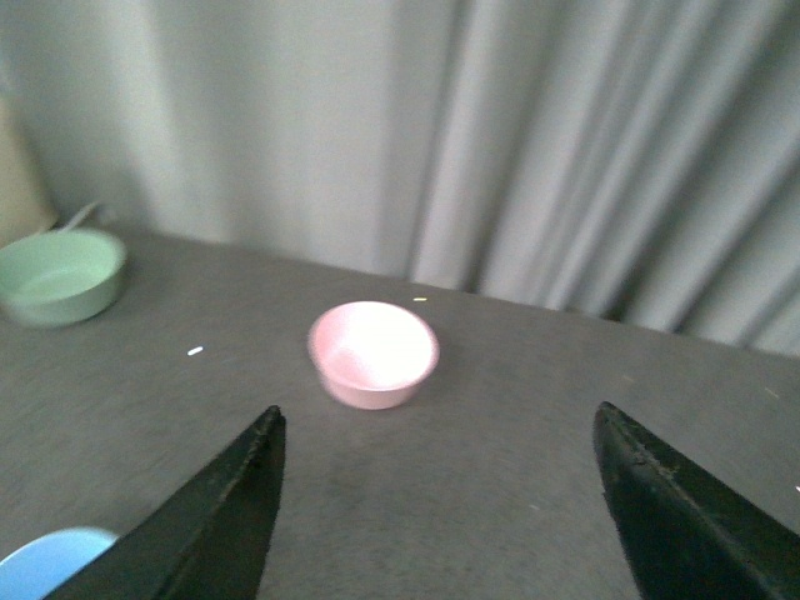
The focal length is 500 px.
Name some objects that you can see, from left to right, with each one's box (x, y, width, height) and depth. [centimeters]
light green bowl: [0, 229, 126, 99]; 55.3 cm
light blue bowl: [0, 528, 118, 72]; 26.9 cm
gray curtain: [0, 0, 800, 354]; 50.2 cm
pink bowl: [309, 301, 130, 109]; 52.9 cm

